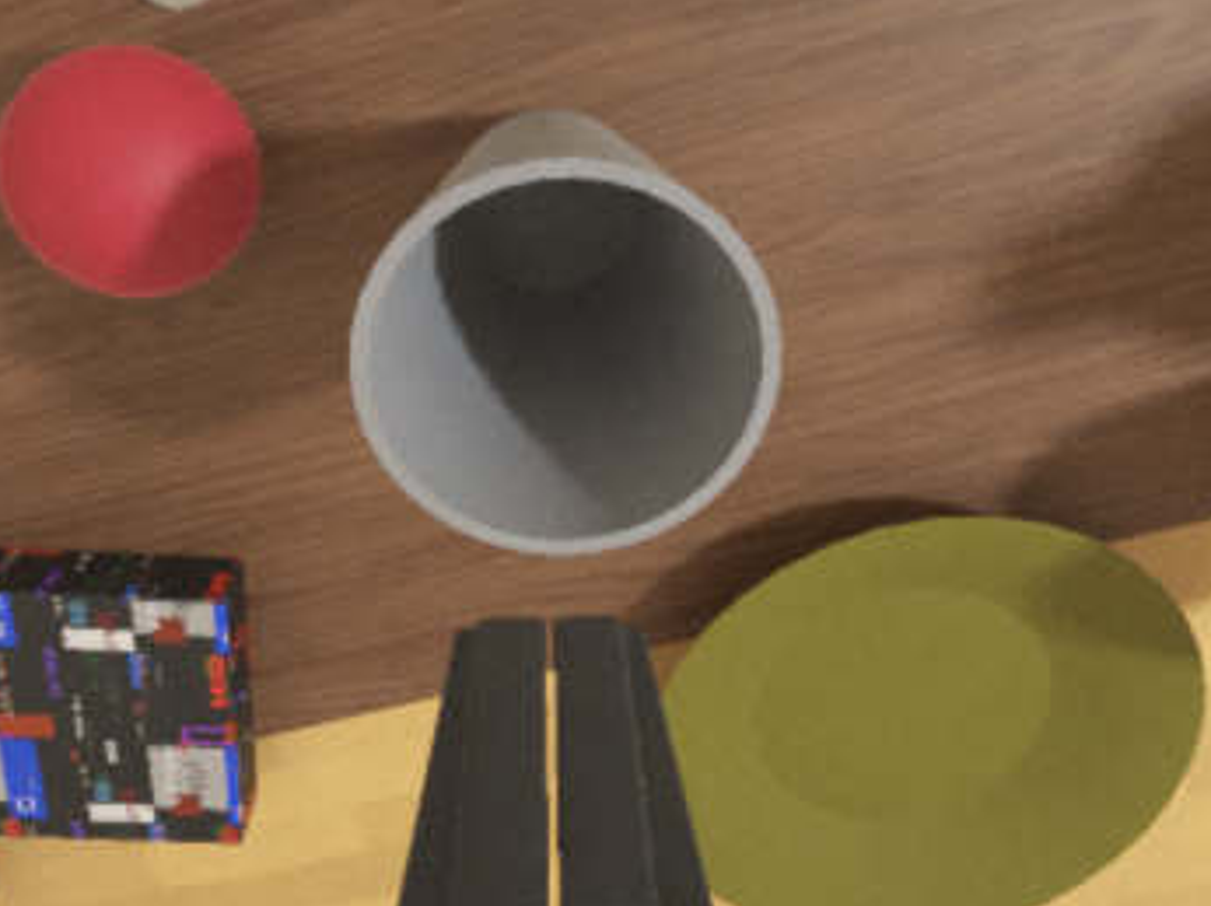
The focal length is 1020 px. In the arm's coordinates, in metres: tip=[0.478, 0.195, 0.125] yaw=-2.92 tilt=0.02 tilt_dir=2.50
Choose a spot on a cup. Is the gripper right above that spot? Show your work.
Cup: at (565, 344)
Going straight down, the gripper lands at: (532, 216)
Gap right in the picture ~ 0.007 m
Gap up in the picture ~ -0.023 m
Picture right, in the arm's axes = (cos(yaw), sin(yaw)) = (cos(-2.92), sin(-2.92)) = (-0.976, -0.220)
Picture up, in the arm's axes = (-sin(yaw), cos(yaw)) = (0.220, -0.976)
Move = gap right * picture right + gap up * picture up = 0.007 * (-0.976, -0.220) + (-0.023) * (0.220, -0.976) = (-0.012, 0.021) m
Goal = tip + move = (0.478, 0.195) + (-0.012, 0.021) = (0.466, 0.216) m
Distance to move = sqrt((-0.012)**2 + 0.021**2) = 0.024 m
Lined up (within 0.02 m)? 0.024 >= 0.02, so no
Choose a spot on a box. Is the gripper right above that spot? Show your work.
Box: at (89, 690)
Going straight down, the gripper lands at: (532, 216)
Gap right in the picture ~ -0.135 m
Gap up in the picture ~ -0.136 m
Picture right, in the arm's axes = (cos(yaw), sin(yaw)) = (cos(-2.92), sin(-2.92)) = (-0.976, -0.220)
Picture up, in the arm's axes = (-sin(yaw), cos(yaw)) = (0.220, -0.976)
Move = gap right * picture right + gap up * picture up = -0.135 * (-0.976, -0.220) + (-0.136) * (0.220, -0.976) = (0.102, 0.162) m
Goal = tip + move = (0.478, 0.195) + (0.102, 0.162) = (0.580, 0.357) m
Distance to move = sqrt(0.102**2 + 0.162**2) = 0.191 m
Lined up (within 0.02 m)? 0.191 >= 0.02, so no
